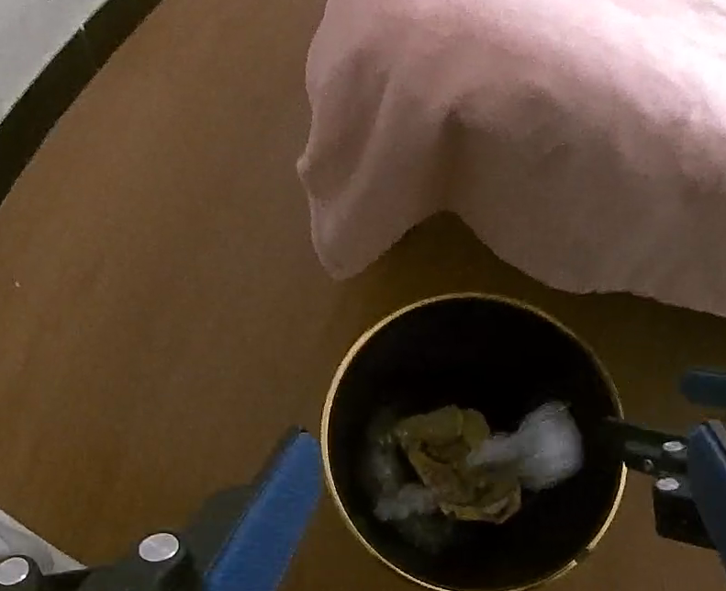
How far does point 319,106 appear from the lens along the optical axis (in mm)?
378

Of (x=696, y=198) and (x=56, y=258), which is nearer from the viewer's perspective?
(x=696, y=198)

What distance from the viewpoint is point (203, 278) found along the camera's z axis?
2.460 feet

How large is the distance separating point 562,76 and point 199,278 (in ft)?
1.844

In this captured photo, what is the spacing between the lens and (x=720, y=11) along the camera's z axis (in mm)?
407

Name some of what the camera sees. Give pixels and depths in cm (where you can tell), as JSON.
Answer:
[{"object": "bin", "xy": [349, 413]}, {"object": "crumpled yellow-brown wrapper", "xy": [451, 465], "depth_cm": 55.9}, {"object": "wood floor", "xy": [110, 258], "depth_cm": 75.6}, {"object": "white tissue", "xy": [542, 445]}, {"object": "bed", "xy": [679, 54], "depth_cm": 34.3}]

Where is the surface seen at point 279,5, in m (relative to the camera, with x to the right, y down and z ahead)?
(-0.184, -0.541, 0.970)

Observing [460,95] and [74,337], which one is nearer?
[460,95]

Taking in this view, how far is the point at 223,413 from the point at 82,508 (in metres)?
0.237

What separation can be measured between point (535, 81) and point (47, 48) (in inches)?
32.31

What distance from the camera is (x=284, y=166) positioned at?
0.824 metres

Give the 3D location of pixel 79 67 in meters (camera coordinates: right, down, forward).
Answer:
(-0.522, -0.382, 0.850)

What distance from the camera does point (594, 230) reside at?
0.407 m

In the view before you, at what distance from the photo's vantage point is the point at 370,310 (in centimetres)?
73.9

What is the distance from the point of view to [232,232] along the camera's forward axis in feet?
2.552

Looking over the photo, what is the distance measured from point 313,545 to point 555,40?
577 mm

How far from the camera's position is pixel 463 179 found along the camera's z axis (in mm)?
424

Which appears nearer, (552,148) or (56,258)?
(552,148)
